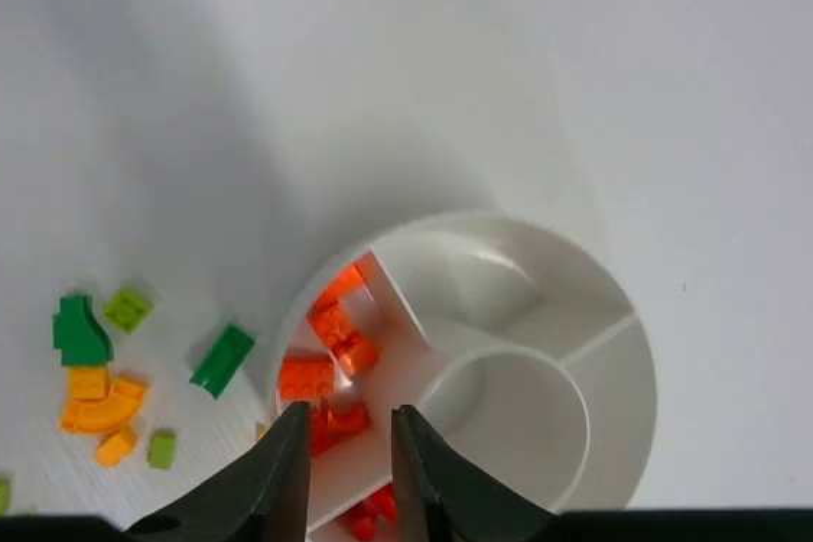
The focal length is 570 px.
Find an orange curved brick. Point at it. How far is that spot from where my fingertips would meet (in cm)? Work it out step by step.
Where the fingertips would meet: at (350, 413), depth ≈ 14.9 cm
Orange curved brick: at (83, 416), depth ≈ 26.6 cm
Ahead = object depth − fingertip depth = 26.6 − 14.9 = 11.7 cm
Right of the fingertips ≈ -12.8 cm
Down from the fingertips ≈ 1.9 cm
Total distance = √(ahead² + right² + down²) = √(11.7² + (-12.8)² + 1.9²) = 17.4 cm
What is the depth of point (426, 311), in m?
0.270
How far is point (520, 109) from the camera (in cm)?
28.7
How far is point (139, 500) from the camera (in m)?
0.283
